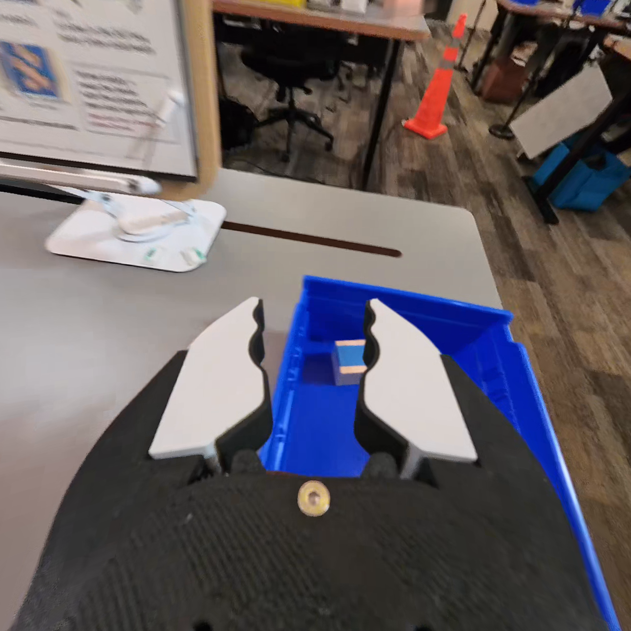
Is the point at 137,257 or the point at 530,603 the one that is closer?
the point at 530,603

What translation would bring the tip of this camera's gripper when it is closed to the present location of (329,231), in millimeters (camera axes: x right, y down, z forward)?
(24, -141, 320)

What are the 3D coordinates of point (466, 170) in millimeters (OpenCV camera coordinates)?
(1181, -1138, 2076)

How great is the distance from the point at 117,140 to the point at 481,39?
644.8 centimetres

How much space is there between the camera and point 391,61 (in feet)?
4.48

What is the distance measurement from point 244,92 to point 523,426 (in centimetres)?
333.3

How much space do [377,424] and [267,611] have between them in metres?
0.04

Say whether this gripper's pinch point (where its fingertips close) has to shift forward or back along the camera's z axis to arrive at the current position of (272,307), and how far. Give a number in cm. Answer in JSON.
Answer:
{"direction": "forward", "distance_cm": 22.2}

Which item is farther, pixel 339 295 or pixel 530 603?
pixel 339 295

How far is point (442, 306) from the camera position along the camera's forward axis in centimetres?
27.0

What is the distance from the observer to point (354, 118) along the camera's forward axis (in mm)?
2440

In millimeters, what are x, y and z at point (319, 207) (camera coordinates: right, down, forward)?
(7, -206, 502)

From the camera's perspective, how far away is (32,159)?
0.26m

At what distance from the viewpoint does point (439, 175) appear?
1.99m

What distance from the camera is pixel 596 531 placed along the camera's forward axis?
849 millimetres

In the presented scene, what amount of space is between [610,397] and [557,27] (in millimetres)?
3882

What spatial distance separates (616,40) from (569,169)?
2.039 feet

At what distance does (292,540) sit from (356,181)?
2072mm

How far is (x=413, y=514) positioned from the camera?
1.92 inches

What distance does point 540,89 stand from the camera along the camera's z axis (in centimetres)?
322.6

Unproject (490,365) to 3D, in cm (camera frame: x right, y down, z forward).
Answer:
(18.0, 5.1, 27.2)

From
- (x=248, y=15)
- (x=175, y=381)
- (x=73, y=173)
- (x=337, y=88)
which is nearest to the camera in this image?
(x=175, y=381)

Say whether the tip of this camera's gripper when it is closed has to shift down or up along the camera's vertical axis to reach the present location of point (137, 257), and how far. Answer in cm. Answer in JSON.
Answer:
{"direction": "up", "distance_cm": 7.9}

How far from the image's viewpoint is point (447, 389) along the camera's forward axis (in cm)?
7.9

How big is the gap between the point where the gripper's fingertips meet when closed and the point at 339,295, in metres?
0.14

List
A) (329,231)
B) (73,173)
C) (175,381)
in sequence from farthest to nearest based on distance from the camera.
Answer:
(329,231)
(73,173)
(175,381)
